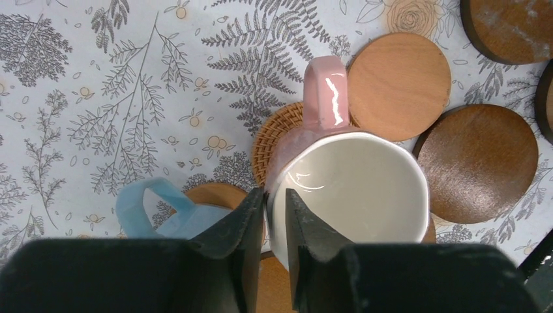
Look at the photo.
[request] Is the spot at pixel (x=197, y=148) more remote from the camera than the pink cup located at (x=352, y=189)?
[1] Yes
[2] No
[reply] [1] Yes
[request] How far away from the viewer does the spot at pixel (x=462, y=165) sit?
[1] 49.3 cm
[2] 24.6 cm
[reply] [2] 24.6 cm
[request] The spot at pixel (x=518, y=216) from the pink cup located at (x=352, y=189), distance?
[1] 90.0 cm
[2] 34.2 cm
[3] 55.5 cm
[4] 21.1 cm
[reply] [4] 21.1 cm
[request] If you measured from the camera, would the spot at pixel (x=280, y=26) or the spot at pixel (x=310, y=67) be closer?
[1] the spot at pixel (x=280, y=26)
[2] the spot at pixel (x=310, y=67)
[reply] [2] the spot at pixel (x=310, y=67)
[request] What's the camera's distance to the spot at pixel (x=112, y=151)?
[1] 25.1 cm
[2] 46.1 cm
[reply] [1] 25.1 cm
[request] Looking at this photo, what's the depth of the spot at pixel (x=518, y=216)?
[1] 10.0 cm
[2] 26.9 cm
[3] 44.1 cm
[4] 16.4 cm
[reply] [2] 26.9 cm
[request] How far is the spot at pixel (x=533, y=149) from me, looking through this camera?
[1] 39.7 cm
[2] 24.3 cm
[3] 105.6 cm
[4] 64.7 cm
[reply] [2] 24.3 cm
